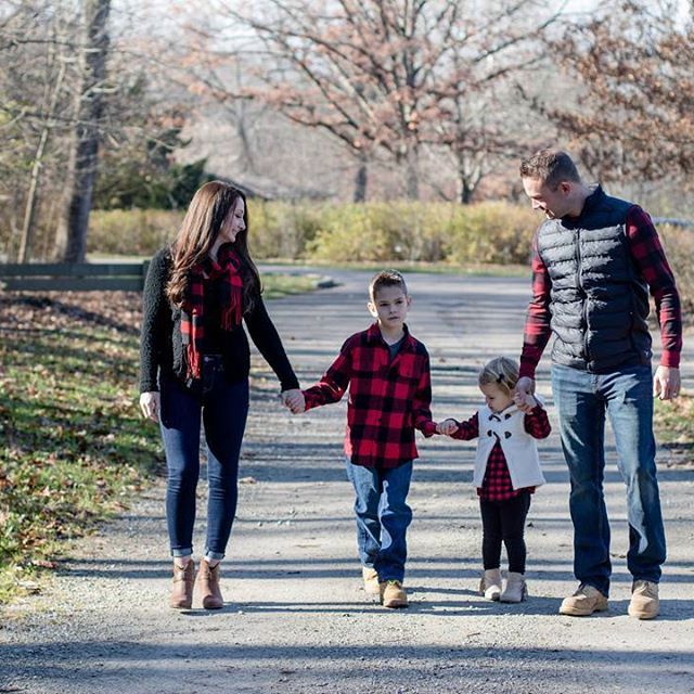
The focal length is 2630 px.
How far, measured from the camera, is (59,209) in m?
61.2

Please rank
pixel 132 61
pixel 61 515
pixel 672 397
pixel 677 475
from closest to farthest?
1. pixel 672 397
2. pixel 61 515
3. pixel 677 475
4. pixel 132 61

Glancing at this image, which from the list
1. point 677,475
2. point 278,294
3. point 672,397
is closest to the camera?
point 672,397

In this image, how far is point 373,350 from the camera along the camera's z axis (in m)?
11.9

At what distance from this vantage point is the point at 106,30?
38771 mm

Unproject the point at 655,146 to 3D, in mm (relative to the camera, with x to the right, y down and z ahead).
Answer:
(4277, -2774, 36456)

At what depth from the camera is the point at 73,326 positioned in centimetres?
3678

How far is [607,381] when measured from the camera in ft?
36.4

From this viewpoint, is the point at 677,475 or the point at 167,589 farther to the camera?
the point at 677,475

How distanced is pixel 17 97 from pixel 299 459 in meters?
24.7

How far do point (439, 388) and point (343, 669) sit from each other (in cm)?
1753

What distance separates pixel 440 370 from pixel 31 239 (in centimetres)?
2729

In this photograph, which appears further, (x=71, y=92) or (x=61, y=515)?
(x=71, y=92)

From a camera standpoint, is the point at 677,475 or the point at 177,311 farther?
the point at 677,475

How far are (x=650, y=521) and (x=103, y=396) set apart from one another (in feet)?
46.0

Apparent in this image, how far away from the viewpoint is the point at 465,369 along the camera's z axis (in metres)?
30.4

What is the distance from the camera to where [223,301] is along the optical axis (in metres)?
11.2

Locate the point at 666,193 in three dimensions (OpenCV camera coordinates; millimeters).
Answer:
(5588, -2685, 46010)

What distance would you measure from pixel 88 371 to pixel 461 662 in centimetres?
1854

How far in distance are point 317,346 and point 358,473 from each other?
23.3m

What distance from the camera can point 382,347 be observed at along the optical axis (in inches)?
468

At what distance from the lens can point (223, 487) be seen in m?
11.5

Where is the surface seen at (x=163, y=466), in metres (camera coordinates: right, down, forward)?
(-1.35, 0.88, 19.27)
